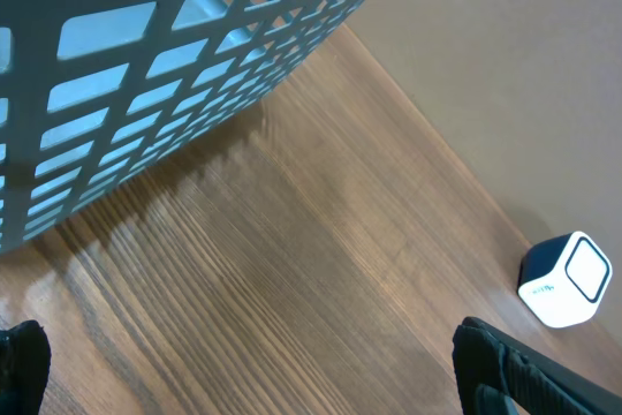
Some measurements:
Quick one: is the scanner under 0.06 meters wide? Answer in JSON.
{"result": false}

Give me the range from the camera to the scanner. (in metres) Roughly is fine. Answer in JSON.
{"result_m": 0.53}

